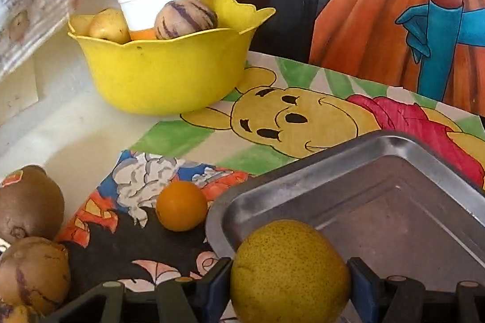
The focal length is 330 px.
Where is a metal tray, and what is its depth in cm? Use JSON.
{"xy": [379, 195], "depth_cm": 25.5}
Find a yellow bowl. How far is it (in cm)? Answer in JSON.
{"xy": [187, 73], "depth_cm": 26.8}
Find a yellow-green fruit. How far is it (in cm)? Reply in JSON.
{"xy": [290, 282], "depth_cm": 11.6}
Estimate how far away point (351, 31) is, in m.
0.608
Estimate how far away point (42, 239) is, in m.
0.151
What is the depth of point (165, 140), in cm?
29.1
